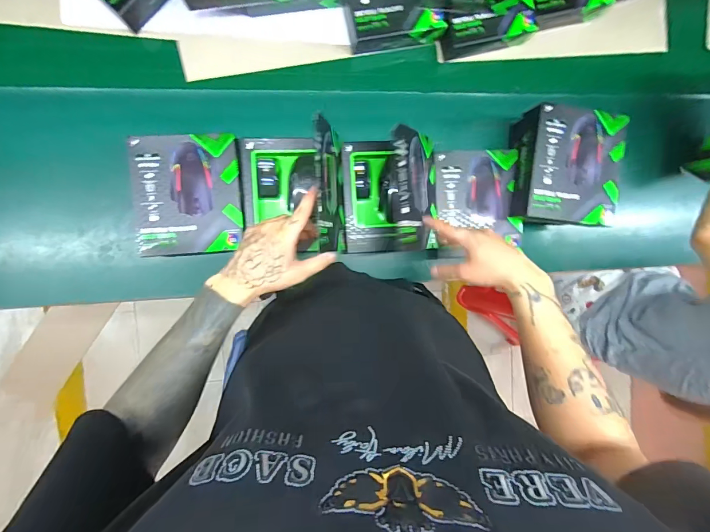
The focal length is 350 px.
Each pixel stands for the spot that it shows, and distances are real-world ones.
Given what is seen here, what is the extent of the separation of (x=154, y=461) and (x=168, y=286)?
14.89 inches

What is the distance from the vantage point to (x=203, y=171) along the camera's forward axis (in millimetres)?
538

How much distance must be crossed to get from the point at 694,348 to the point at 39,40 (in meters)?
1.355

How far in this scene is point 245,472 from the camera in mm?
194

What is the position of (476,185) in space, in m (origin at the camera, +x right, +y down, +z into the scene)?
(0.209, -0.140, 0.600)

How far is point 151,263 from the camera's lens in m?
0.593

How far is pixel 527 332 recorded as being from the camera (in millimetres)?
418

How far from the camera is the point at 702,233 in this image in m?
0.467

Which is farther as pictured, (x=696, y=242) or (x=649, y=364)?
(x=649, y=364)

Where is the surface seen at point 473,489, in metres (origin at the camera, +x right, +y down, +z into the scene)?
(0.066, 0.125, 0.195)

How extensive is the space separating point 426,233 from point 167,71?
2.318 ft

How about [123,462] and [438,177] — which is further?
[438,177]

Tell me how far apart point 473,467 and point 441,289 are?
4.007 feet

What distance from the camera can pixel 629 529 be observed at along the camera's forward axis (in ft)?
0.603

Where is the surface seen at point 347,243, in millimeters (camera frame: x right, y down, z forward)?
(-12, -37, 580)

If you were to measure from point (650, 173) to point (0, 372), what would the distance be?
1.968m

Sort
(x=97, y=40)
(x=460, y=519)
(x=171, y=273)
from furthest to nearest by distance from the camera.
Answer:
1. (x=97, y=40)
2. (x=171, y=273)
3. (x=460, y=519)

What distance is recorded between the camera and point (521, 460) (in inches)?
8.29

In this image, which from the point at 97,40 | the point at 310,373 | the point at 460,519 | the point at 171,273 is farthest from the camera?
the point at 97,40

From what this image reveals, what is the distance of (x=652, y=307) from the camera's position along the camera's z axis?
0.759 meters

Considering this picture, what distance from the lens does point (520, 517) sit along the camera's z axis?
0.180 metres

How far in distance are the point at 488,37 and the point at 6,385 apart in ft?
5.673
